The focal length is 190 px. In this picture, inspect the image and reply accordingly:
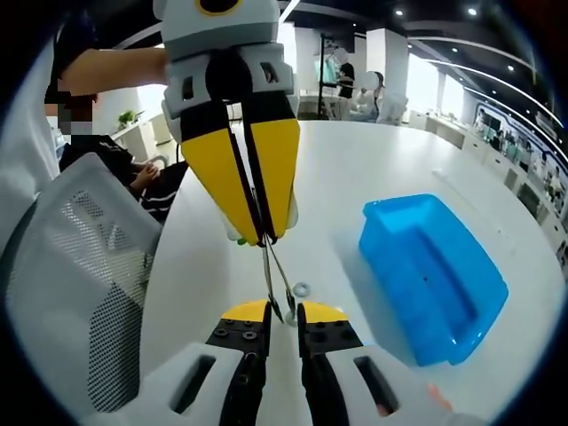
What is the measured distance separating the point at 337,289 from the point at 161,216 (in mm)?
726

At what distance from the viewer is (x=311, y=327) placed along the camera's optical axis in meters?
0.08

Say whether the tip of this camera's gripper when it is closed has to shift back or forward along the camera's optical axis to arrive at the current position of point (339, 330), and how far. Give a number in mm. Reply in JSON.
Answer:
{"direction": "back", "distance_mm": 52}

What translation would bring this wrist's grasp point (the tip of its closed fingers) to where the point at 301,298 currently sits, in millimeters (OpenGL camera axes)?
(10, -9, -29)

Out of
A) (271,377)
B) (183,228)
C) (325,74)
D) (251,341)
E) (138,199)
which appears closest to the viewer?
(251,341)

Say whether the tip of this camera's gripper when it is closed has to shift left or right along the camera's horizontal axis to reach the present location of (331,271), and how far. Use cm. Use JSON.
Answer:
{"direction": "right", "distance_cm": 4.1}

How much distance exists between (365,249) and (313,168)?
8.01 inches

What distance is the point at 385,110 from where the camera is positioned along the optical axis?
5.578 feet

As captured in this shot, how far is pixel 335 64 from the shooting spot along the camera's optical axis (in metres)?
1.29

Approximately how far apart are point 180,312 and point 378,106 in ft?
8.04

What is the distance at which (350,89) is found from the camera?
5.590ft

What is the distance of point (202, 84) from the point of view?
2.88 inches

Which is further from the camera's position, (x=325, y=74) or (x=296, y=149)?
(x=325, y=74)

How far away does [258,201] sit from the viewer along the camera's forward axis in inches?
2.90

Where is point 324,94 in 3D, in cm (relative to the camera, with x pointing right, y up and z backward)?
(43.9, 140.1, -177.9)

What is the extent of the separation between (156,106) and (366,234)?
465.6cm

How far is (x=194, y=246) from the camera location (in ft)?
0.66

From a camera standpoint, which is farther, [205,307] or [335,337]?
[205,307]

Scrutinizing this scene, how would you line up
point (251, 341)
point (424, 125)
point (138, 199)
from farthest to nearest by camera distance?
point (424, 125), point (138, 199), point (251, 341)

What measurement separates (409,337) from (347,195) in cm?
21.1

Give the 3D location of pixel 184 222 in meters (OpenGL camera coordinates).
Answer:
(-0.140, -0.006, -0.233)

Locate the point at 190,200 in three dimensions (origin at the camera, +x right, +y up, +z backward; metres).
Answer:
(-0.152, 0.028, -0.273)

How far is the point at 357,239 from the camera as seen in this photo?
0.21 m

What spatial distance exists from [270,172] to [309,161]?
317 mm

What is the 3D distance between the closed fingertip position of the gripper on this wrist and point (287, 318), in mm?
27

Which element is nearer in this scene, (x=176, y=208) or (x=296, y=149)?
(x=296, y=149)

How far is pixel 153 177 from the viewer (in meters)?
0.66
